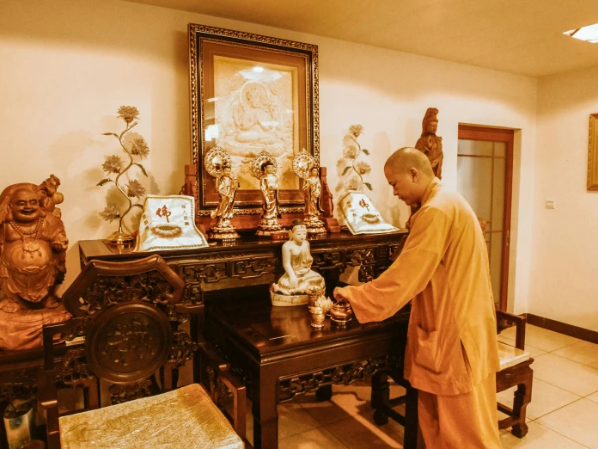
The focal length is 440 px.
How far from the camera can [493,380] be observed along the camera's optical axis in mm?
2106

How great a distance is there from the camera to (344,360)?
2.05 m

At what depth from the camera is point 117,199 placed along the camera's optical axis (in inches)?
101

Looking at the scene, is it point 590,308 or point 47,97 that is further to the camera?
point 590,308

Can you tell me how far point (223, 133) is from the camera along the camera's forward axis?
2.74 metres

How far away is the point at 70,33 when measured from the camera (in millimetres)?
2405

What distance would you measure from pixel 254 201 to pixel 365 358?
1.24 m

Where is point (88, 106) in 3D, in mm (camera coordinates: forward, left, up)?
(2471, 1211, 681)

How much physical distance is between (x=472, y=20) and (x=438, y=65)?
0.96 m

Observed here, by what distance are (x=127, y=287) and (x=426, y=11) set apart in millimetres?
2411

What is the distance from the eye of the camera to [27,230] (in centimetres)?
204

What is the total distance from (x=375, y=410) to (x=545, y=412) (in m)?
1.15

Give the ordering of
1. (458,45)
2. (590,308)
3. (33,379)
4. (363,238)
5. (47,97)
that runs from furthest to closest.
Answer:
(590,308)
(458,45)
(363,238)
(47,97)
(33,379)

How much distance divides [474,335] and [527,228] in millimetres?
3352

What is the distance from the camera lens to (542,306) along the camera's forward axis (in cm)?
473

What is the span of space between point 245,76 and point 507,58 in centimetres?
247

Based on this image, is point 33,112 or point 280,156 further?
point 280,156

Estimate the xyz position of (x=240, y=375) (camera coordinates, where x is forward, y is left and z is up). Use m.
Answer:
(2.01, 0.27, -0.70)

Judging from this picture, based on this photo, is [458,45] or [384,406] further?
[458,45]

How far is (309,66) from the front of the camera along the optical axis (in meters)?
3.02

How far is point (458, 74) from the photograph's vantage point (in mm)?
4014

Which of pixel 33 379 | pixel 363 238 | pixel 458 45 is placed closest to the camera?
pixel 33 379

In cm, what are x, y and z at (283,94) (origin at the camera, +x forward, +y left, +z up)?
(294, 11, 88)
